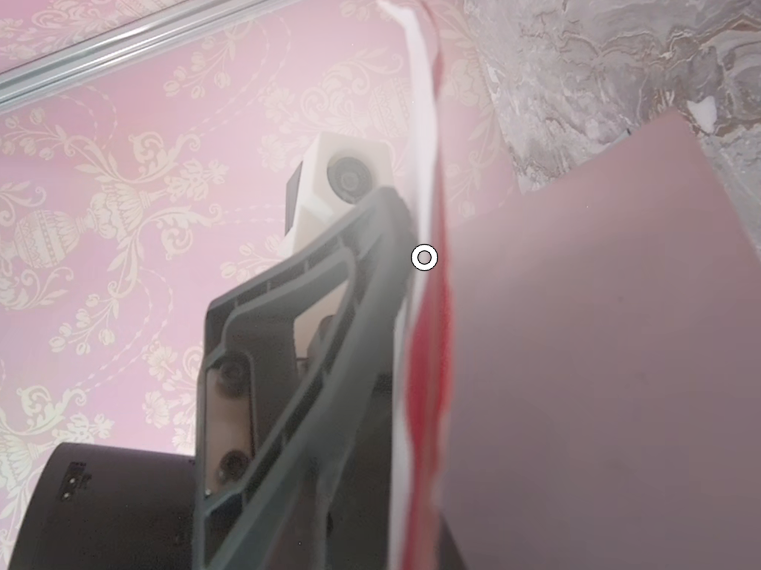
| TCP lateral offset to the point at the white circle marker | 11 mm right |
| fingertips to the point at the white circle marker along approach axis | 15 mm |
